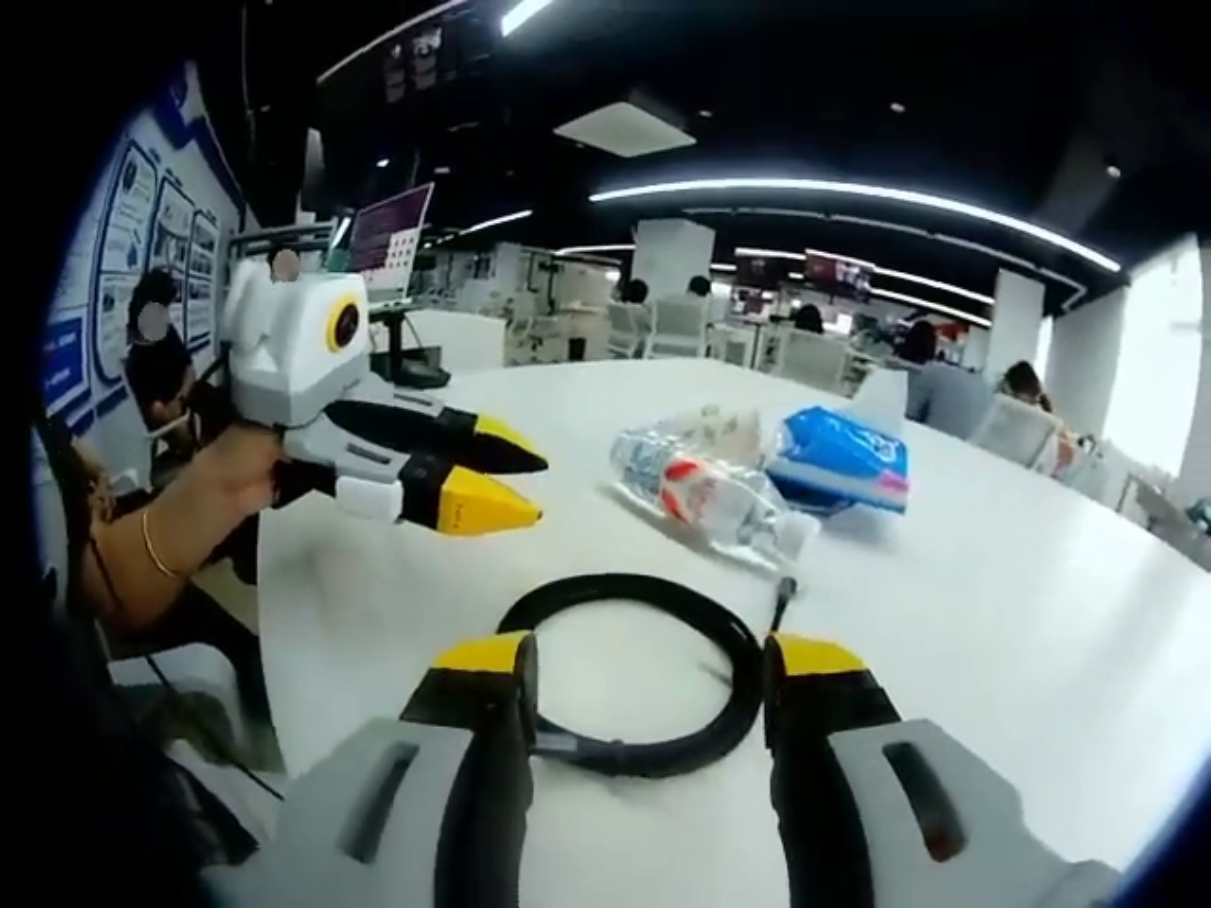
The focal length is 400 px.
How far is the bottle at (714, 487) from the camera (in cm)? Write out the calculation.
Real size ≈ 5.3 cm
Edge pixels: (690, 527), (729, 464)
Size in pixels = √((729 − 690)² + (527 − 464)²) = 74 px
Distance from the camera = focal length × real size ÷ size in pixels = 400 × 5.3 ÷ 74 = 28.6 cm
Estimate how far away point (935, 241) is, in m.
3.552
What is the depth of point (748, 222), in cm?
456.7
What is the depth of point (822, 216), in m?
4.002
